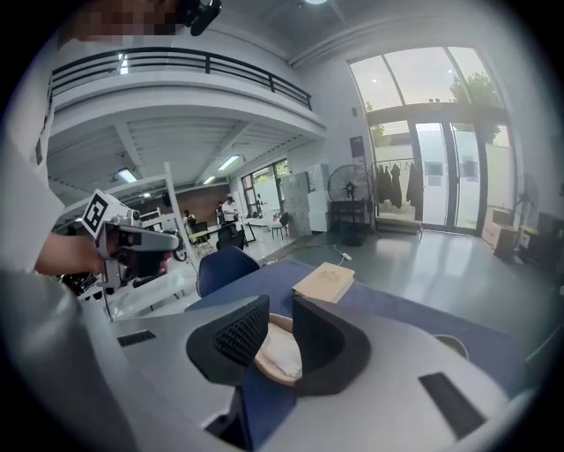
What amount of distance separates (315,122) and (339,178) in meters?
2.755

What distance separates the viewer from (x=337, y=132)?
15.648ft

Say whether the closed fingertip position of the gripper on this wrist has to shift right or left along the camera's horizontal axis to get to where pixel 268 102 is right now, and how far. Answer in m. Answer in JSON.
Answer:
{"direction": "left", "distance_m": 0.301}

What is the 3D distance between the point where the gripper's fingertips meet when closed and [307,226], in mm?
6634

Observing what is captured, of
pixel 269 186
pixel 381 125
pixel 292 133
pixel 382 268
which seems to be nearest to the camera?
pixel 382 268

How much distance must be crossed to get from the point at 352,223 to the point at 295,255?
2.726 m

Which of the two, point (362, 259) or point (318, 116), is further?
point (318, 116)

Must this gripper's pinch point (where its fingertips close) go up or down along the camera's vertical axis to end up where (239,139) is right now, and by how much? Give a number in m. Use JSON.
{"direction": "up", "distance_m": 3.743}

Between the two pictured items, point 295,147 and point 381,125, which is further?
point 295,147

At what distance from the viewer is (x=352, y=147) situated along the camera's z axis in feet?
15.134

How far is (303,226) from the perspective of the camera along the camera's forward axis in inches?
267.30

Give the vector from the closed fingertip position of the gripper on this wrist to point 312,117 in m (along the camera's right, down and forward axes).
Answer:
(1.255, -4.155, 4.035)

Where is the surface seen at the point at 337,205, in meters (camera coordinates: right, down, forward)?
(2.518, -0.931, 5.421)

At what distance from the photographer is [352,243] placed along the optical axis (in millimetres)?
4066

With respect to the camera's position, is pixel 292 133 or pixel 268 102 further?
pixel 292 133

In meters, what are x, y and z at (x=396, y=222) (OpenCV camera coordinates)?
(4.673, -0.163, 4.353)

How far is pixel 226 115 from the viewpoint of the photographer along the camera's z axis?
8.610ft

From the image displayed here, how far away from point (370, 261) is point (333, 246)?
1.374 m

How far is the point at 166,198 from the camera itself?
2793mm

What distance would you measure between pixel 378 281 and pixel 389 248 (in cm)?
173.0

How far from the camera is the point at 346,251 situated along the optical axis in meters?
3.691

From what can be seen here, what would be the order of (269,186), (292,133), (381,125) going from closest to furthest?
(381,125) → (292,133) → (269,186)

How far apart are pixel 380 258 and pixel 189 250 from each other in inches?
178.96

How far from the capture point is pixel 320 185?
221.87 inches

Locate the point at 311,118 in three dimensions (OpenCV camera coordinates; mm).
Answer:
(1214, -4065, 4155)

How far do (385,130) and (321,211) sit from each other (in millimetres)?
4397

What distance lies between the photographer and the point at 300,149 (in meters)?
6.300
